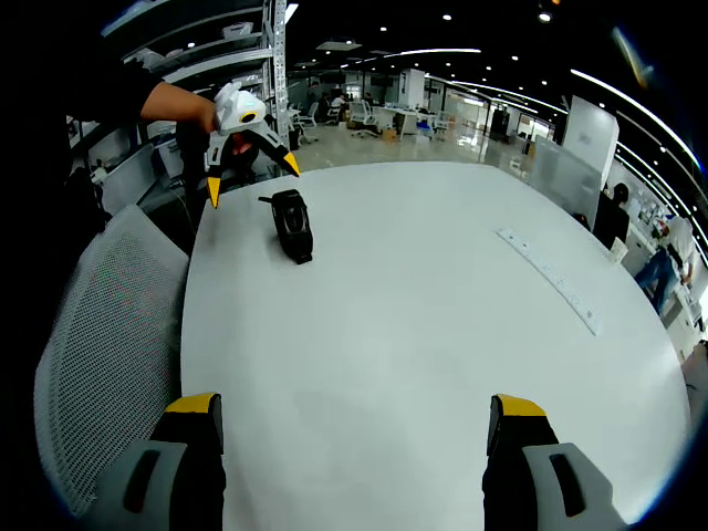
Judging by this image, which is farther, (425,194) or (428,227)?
(425,194)

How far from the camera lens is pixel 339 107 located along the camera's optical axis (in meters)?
4.241

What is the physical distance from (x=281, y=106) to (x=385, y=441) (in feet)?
4.050

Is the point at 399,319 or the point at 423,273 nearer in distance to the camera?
the point at 399,319

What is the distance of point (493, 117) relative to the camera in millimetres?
3888

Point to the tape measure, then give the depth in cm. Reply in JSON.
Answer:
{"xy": [290, 225], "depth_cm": 31.5}

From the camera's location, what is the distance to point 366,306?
27.3cm

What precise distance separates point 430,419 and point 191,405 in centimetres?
19.3

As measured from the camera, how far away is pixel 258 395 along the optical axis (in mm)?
194

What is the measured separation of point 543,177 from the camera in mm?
704

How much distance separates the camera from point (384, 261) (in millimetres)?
327

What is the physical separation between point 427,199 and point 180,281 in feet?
1.648

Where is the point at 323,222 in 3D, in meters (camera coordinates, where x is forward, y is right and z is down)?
(0.391, -0.058, -0.101)

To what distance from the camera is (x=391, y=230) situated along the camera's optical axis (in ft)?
1.244

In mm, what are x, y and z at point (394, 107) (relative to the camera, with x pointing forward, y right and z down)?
(4175, 838, -3928)

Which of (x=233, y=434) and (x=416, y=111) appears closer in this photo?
(x=233, y=434)

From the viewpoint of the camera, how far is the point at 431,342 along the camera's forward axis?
24.1cm

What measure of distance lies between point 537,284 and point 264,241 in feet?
1.488
